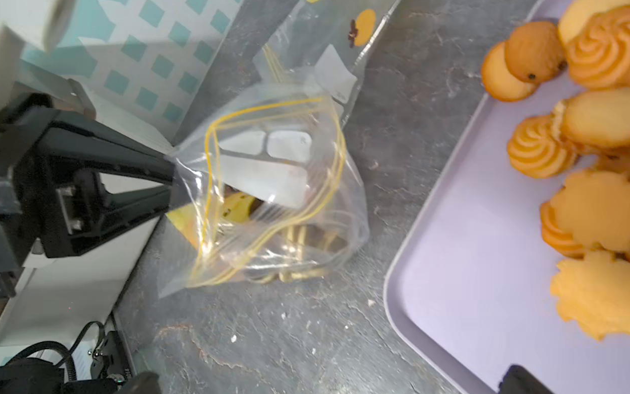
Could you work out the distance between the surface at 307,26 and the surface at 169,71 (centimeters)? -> 36.1 centimeters
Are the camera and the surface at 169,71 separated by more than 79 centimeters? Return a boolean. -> false
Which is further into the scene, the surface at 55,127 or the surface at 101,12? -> the surface at 101,12
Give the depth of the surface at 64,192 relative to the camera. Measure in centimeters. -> 18.2 centimeters
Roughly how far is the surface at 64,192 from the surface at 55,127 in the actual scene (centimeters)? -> 3.4 centimeters
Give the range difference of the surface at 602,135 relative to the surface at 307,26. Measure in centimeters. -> -18.2 centimeters
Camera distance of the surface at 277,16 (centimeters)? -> 48.3 centimeters
